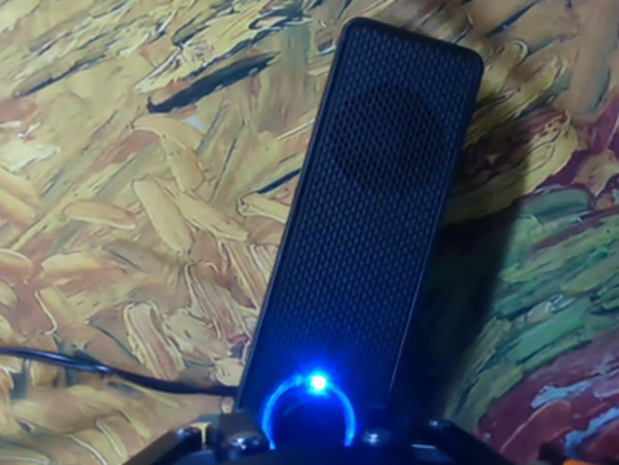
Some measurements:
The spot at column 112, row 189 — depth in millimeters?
Around 324 millimetres.
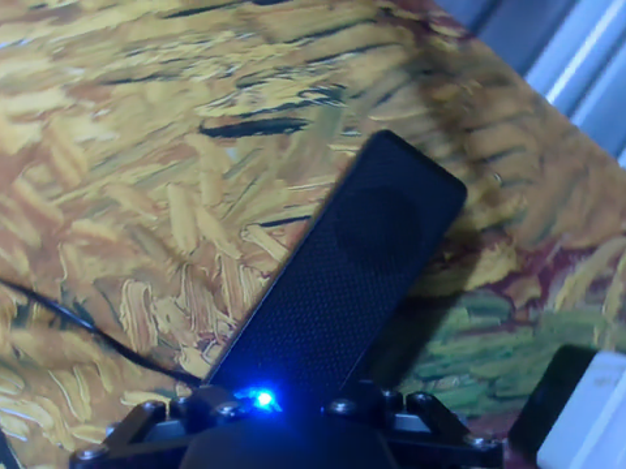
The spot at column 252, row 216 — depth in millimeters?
Around 334 millimetres.
